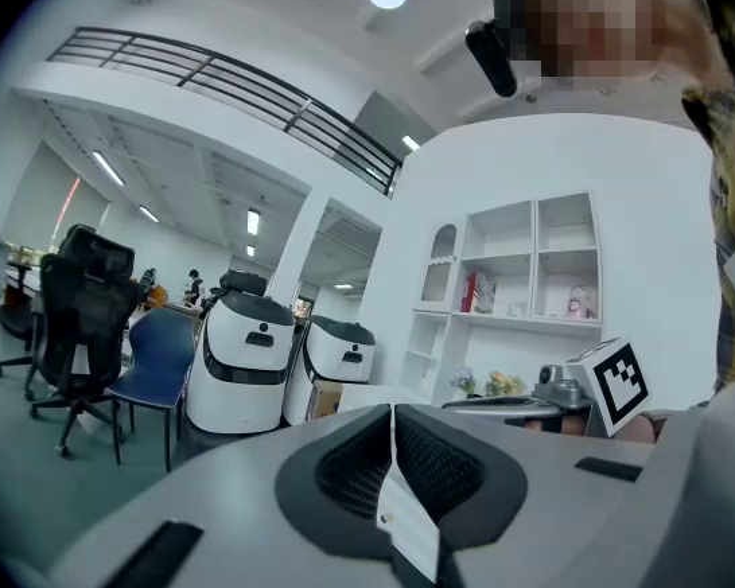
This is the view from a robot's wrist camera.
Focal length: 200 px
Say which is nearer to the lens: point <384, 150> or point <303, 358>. point <303, 358>
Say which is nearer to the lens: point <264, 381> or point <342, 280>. point <264, 381>
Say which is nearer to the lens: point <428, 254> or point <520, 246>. point <520, 246>
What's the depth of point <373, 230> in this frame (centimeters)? 266 centimetres
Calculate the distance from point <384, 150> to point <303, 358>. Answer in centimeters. 303 centimetres
